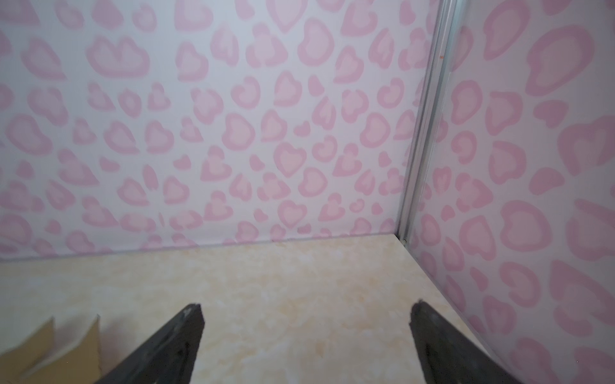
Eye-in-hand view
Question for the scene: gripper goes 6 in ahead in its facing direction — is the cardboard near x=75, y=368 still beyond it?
nope
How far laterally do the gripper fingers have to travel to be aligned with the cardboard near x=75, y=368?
28.6 cm to the left
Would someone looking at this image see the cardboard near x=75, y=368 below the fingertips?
yep
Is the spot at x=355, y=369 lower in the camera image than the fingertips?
yep
